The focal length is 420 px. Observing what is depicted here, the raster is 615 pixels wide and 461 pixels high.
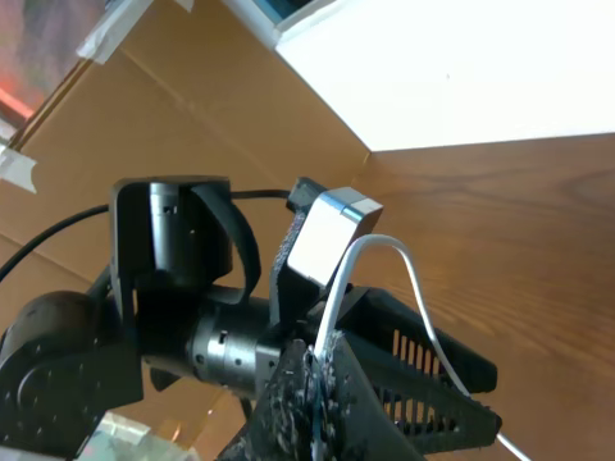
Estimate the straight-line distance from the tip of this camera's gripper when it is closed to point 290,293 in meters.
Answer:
0.115

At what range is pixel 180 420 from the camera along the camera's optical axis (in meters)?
0.879

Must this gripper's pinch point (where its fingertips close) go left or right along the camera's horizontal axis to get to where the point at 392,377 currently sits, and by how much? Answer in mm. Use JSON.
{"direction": "right", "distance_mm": 37}

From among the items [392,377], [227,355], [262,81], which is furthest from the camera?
[262,81]

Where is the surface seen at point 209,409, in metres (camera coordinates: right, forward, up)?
(-0.214, 0.905, -0.390)

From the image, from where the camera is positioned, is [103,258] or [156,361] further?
[103,258]

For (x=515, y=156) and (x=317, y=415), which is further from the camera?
(x=515, y=156)

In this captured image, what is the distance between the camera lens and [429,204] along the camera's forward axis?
2.621 feet

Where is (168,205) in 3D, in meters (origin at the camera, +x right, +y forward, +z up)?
(-0.075, 0.225, 0.014)

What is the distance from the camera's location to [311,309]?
221 mm

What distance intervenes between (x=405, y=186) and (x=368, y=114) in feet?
0.623

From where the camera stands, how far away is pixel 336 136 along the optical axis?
1.025 meters

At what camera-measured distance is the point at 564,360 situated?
0.483 metres

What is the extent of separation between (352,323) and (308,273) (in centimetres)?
5.3

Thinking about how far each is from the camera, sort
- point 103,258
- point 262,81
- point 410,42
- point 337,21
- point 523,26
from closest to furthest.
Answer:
point 523,26
point 410,42
point 337,21
point 103,258
point 262,81

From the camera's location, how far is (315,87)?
3.183 feet

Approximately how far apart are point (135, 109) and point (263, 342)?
766mm

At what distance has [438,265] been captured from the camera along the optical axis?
698mm

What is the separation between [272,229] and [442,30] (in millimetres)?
540

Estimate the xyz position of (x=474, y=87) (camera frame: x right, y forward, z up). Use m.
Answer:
(0.277, 0.686, 0.237)

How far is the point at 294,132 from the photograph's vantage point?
0.974 metres

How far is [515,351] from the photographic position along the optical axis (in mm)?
528

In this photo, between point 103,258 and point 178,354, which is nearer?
point 178,354

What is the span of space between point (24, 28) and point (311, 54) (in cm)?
53.4

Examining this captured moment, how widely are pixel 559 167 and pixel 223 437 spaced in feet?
2.559

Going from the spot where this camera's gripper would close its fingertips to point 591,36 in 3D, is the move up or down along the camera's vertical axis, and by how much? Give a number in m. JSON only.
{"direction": "up", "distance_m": 0.273}

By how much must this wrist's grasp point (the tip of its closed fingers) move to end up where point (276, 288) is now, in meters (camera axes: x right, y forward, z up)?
(-0.015, 0.114, 0.005)
